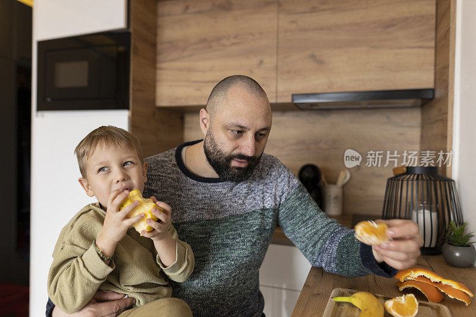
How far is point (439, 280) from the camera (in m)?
0.924
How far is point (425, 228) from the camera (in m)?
1.349
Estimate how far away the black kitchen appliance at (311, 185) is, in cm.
199.5
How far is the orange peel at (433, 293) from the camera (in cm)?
86.9
